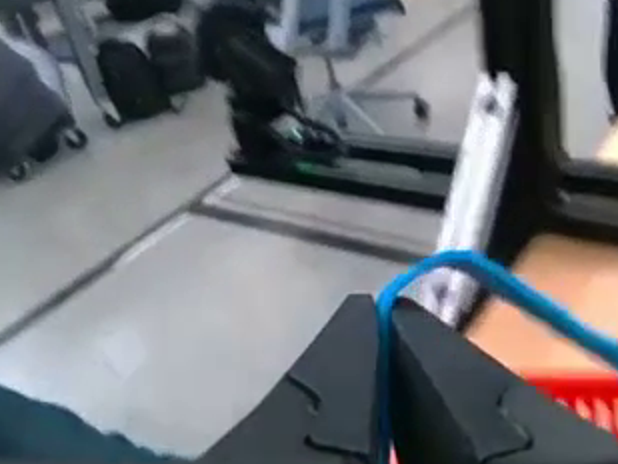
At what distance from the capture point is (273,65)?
52.0 centimetres

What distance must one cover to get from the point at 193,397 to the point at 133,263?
75.4 centimetres

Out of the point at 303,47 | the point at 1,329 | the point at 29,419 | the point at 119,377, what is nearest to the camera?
the point at 29,419

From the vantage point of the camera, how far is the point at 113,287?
208.7 centimetres

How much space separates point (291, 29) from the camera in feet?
7.430

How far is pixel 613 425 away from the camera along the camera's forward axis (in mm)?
241

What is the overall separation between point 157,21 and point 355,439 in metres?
3.984

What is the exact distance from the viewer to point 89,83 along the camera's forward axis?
3.353 metres

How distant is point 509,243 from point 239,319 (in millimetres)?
1458

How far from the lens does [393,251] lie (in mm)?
1921

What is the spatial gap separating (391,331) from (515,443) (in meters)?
0.033

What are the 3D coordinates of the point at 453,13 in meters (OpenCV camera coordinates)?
(0.882, -1.340, 3.902)

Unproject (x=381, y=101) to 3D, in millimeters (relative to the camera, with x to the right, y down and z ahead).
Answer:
(319, -579, 2838)

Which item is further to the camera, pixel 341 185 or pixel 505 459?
pixel 341 185

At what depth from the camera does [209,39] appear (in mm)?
509

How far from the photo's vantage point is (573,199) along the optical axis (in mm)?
408

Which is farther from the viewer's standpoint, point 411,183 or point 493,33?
point 411,183

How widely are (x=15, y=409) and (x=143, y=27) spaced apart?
331.0 cm

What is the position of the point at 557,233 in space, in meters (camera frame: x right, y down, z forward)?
(0.159, 0.000, 0.411)

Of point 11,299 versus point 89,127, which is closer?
point 11,299

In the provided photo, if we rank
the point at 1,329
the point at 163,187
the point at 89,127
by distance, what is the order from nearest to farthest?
the point at 1,329, the point at 163,187, the point at 89,127

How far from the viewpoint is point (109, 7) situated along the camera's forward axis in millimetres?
3664

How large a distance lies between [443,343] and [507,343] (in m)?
0.281
